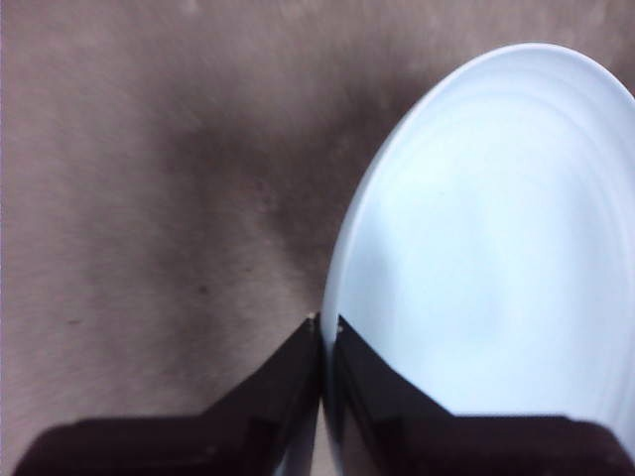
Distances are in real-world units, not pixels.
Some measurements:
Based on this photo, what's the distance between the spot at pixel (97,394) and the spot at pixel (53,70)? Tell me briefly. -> About 20.5 centimeters, straight-line.
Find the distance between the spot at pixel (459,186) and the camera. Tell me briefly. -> I'd estimate 18.0 centimeters.
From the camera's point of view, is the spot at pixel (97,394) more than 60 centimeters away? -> no
